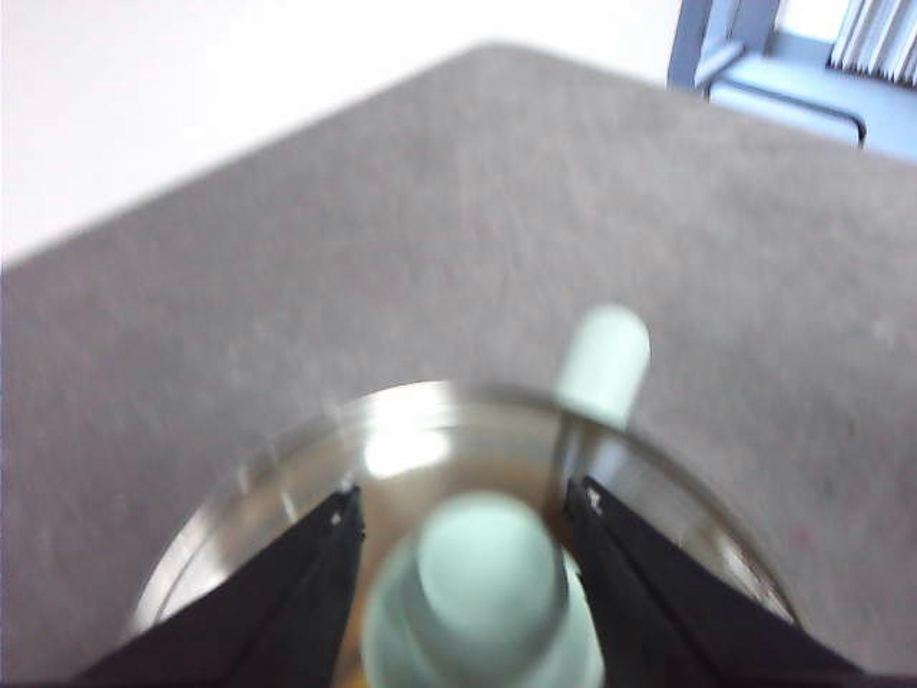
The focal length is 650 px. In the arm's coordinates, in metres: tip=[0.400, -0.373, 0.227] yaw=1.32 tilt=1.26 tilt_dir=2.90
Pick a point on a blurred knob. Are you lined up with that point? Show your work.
Blurred knob: pixel (480, 588)
Spot straight below the gripper: (475, 516)
Gap right in the image ≈ 0.001 m
Gap up in the image ≈ -0.012 m
Image right, in the arm's axes = (cos(yaw), sin(yaw)) = (cos(1.32), sin(1.32)) = (0.248, 0.969)
Image up, in the arm's axes = (-sin(yaw), cos(yaw)) = (-0.969, 0.248)
Move = gap right × image right + gap up × image up = 0.001 × (0.248, 0.969) + (-0.012) × (-0.969, 0.248) = (0.012, -0.002) m
Goal = tip + move = (0.400, -0.373) + (0.012, -0.002) = (0.412, -0.375) m
Length of the move = √(0.012² + (-0.002)²) = 0.012 m
Lined up (within 0.02 m)? 0.012 < 0.02, so yes
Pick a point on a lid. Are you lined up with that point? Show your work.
Lid: pixel (288, 475)
Spot straight below the gripper: (475, 516)
Gap right in the image ≈ -0.054 m
Gap up in the image ≈ 0.044 m
Image right, in the arm's axes = (cos(yaw), sin(yaw)) = (cos(1.32), sin(1.32)) = (0.248, 0.969)
Image up, in the arm's axes = (-sin(yaw), cos(yaw)) = (-0.969, 0.248)
Move = gap right × image right + gap up × image up = -0.054 × (0.248, 0.969) + 0.044 × (-0.969, 0.248) = (-0.056, -0.041) m
Goal = tip + move = (0.400, -0.373) + (-0.056, -0.041) = (0.344, -0.414) m
Length of the move = √((-0.056)² + (-0.041)²) = 0.069 m
Lined up (within 0.02 m)? 0.069 ≥ 0.02, so no
